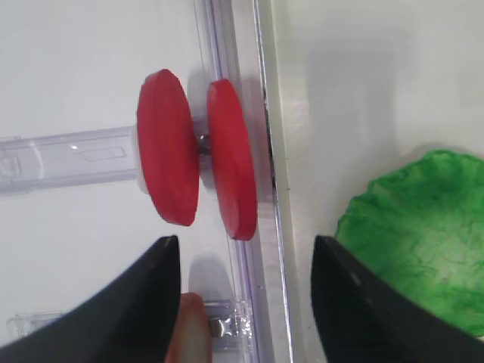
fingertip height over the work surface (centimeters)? 12.1
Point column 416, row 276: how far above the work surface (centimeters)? 1.7
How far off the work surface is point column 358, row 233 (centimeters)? 1.8
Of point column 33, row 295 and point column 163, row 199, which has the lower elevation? point column 33, row 295
